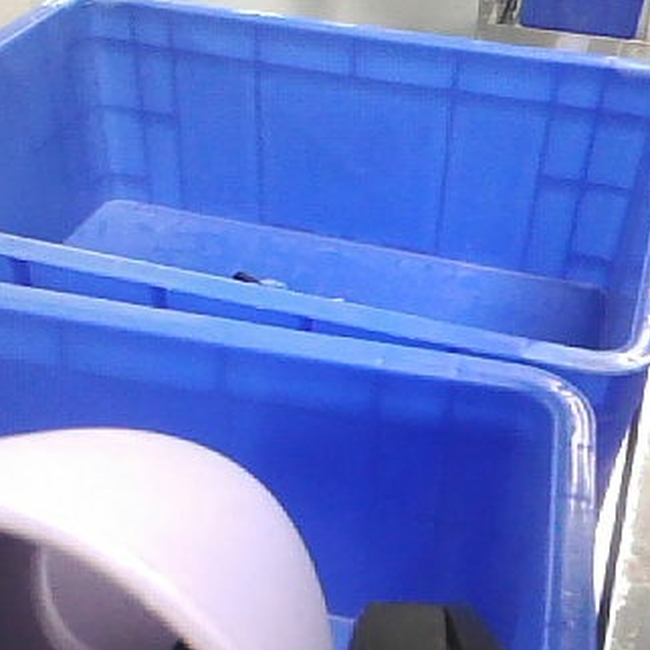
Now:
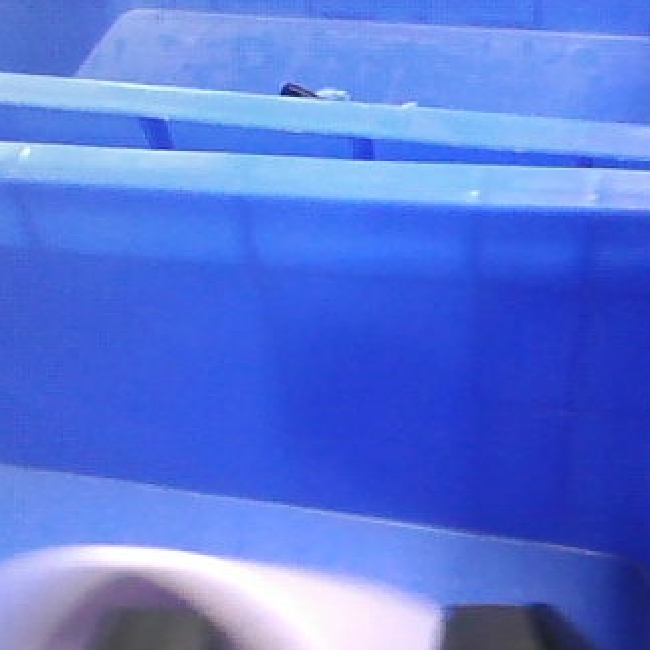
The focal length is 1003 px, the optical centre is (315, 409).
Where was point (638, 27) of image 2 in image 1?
[511, 264]
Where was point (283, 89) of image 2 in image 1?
[235, 275]
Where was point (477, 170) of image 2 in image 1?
[381, 346]
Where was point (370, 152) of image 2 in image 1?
[309, 327]
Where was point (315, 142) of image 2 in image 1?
[273, 316]
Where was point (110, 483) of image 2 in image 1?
hidden
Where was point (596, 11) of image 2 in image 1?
[481, 248]
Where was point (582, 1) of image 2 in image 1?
[470, 239]
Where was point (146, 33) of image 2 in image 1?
[125, 218]
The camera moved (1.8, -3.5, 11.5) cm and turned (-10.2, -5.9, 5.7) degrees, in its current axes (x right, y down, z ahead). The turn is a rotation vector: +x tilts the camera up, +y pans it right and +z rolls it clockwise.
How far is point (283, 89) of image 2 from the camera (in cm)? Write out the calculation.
Match in image 1: (235, 275)
Lens distortion: small
With the camera's turn undone = (235, 275) rotated by (10.2, 5.9, -5.7) degrees = (315, 92)
Parallax in x = 315 - 283 = 32 px
Pixels from centre = 315 - 315 = 0 px
Depth = (focal length * move right - pixels from centre * move ahead) / parallax = (1003 * 1.8 - 0 * 11.5) / 32 = (1805.4 - 0) / 32 = 1805.4 / 32 = 56.4 cm
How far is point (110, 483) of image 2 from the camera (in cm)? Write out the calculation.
Match in image 1: hidden, so can't triangulate
Depth ~ 40.6 cm
